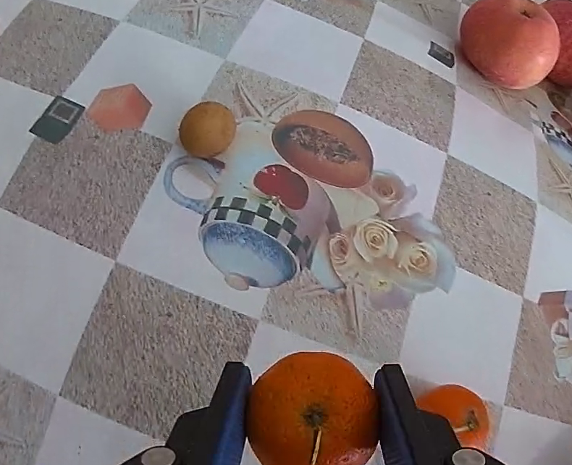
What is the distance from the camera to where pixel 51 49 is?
0.212 metres

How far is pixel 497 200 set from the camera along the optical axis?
0.788ft

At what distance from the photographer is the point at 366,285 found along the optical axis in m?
0.207

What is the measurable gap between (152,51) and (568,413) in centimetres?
31.6

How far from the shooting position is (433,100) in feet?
0.843

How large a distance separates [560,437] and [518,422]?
38 millimetres

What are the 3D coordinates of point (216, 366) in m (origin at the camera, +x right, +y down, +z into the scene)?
(-0.029, 0.055, 0.177)

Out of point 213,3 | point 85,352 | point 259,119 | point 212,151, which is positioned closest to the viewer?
point 85,352

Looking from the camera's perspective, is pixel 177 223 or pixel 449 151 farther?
pixel 449 151

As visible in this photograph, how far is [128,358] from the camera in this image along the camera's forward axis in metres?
0.170

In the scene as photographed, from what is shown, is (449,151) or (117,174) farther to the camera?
(449,151)

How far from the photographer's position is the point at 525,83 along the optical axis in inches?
10.70

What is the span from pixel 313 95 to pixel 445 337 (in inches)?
5.74

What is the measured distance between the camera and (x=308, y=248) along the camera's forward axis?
20.7cm

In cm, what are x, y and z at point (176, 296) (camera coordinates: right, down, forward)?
(-4.7, 2.7, 18.5)

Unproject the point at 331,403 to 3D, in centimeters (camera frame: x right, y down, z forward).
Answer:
(1.1, 4.1, 10.0)

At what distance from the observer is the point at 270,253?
0.202 metres

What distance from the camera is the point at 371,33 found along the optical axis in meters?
0.272

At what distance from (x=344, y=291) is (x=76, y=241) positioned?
0.124 metres

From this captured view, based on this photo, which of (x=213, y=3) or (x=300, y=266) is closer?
(x=300, y=266)

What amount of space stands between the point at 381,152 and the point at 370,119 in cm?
2.1

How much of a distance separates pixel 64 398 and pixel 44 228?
0.075 meters

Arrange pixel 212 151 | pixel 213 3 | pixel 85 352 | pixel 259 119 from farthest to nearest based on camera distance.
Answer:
pixel 213 3 → pixel 259 119 → pixel 212 151 → pixel 85 352
